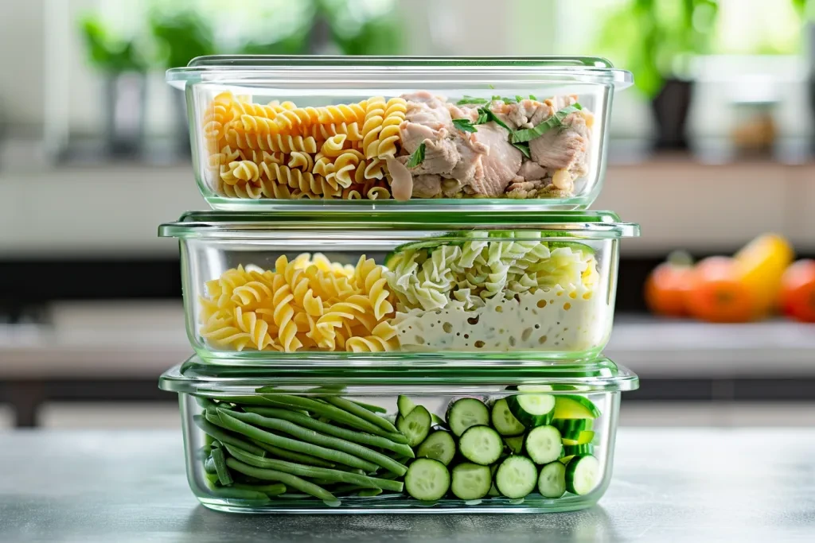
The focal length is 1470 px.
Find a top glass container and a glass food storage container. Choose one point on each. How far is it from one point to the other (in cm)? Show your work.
Top glass container: pixel (399, 130), depth ≈ 66.9 cm
Glass food storage container: pixel (398, 285), depth ≈ 66.8 cm
Difference across the image ≈ 7.1 cm
Depth difference = 66.9 - 66.8 = 0.1 cm
Total distance = sqrt(difference across the image^2 + depth difference^2) = sqrt(7.1^2 + 0.1^2) = 7.1 cm
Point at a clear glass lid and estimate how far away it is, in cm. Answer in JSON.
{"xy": [397, 223], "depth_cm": 66.6}
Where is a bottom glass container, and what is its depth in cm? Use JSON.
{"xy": [401, 436], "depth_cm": 66.5}
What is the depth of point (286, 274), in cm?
68.1
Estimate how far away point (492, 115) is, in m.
0.679
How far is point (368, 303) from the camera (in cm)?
67.0
